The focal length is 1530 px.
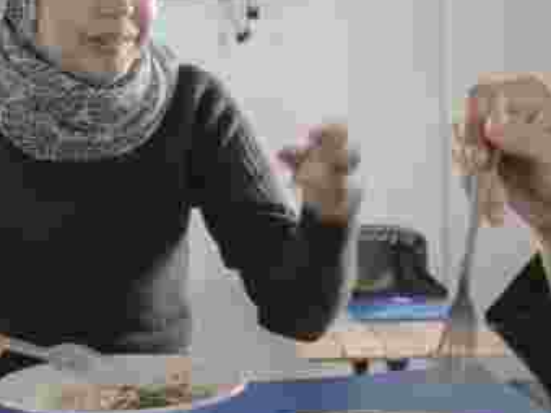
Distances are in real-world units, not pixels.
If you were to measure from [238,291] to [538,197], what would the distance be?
2.93 metres

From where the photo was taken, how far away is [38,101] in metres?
2.77

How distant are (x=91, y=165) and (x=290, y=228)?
15.0 inches

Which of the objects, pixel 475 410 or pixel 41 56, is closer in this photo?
pixel 475 410

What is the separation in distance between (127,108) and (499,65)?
2.09m

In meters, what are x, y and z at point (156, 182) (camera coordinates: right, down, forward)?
(-0.22, -0.04, 2.85)

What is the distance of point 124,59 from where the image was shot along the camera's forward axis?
2801mm

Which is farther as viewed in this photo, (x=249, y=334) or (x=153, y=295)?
(x=249, y=334)

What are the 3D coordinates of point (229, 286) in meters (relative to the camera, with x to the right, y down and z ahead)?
(-0.14, 0.24, 4.55)

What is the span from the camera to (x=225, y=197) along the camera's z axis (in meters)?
2.85

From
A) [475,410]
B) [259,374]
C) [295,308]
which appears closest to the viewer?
[475,410]

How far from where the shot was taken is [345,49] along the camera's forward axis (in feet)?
15.3

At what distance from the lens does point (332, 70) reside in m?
4.67

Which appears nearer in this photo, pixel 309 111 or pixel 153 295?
pixel 153 295

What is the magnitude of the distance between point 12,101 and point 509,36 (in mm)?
2231

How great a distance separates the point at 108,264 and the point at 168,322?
0.17 meters

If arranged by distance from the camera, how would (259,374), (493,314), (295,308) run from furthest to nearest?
1. (259,374)
2. (295,308)
3. (493,314)

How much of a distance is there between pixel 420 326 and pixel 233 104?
4.46 ft

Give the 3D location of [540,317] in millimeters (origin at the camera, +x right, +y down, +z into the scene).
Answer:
(270, 113, 1560)

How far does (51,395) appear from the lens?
2010mm

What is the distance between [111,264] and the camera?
9.03 feet

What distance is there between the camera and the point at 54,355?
2101mm

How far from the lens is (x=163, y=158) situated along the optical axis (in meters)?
2.86
